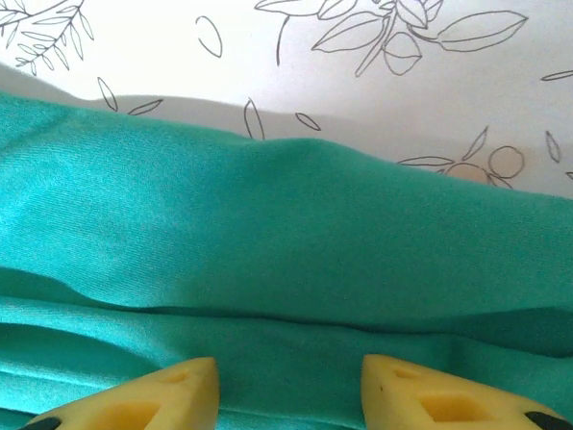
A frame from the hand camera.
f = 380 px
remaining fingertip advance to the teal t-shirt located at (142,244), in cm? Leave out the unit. 1.4
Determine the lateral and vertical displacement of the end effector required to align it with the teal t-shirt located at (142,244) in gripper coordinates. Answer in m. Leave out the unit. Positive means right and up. [-0.037, 0.029]
